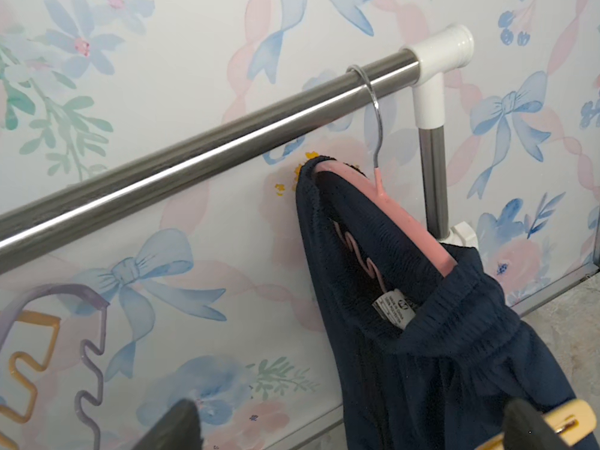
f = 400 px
The side-to-side move that centers the gripper on the light orange clothespin is 98 mm to the right.
Along the gripper's pointing direction, the light orange clothespin lies ahead of the fingertips by 60 mm.
In the gripper's camera frame, the direction toward the light orange clothespin is down.
